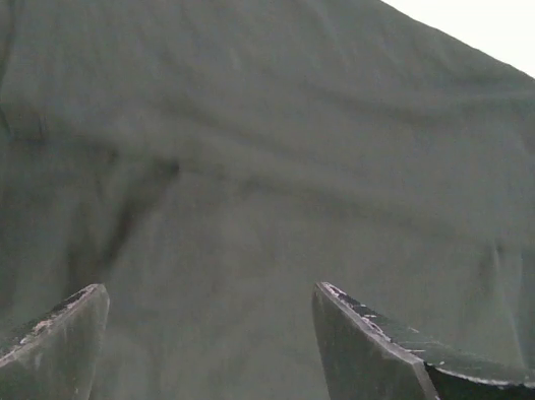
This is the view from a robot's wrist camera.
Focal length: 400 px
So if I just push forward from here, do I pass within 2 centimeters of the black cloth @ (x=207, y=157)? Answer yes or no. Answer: no
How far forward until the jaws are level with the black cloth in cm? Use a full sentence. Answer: The axial distance from the jaws to the black cloth is 12.6 centimeters.
